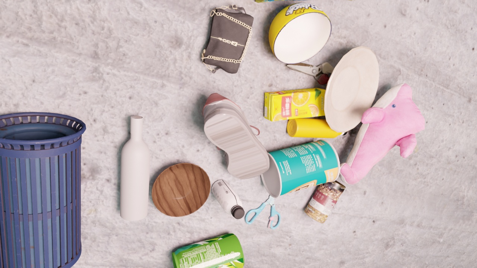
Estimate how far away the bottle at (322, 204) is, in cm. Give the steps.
Edges: (336, 180), (313, 219)
True size ≈ 11.1 cm
Apparent size = √((336 - 313)² + (219 - 180)²) = 45 px
Focal length ≈ 340 px
Depth = focal length × true size / apparent size = 340 × 11.1 / 45 = 83.9 cm
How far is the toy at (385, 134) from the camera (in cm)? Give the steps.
Edges: (341, 179), (418, 108)
True size ≈ 23.7 cm
Apparent size = √((418 - 341)² + (179 - 108)²) = 105 px
Depth = focal length × true size / apparent size = 340 × 23.7 / 105 = 76.7 cm
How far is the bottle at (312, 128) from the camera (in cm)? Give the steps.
Edges: (287, 132), (345, 132)
True size ≈ 13.2 cm
Apparent size = 345 - 287 = 58 px
Depth = focal length × true size / apparent size = 340 × 13.2 / 58 = 77.4 cm
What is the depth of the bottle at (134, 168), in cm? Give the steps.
Edges: (135, 115), (133, 221)
True size ≈ 19.7 cm
Apparent size = √((135 - 133)² + (221 - 115)²) = 106 px
Depth = focal length × true size / apparent size = 340 × 19.7 / 106 = 63.2 cm
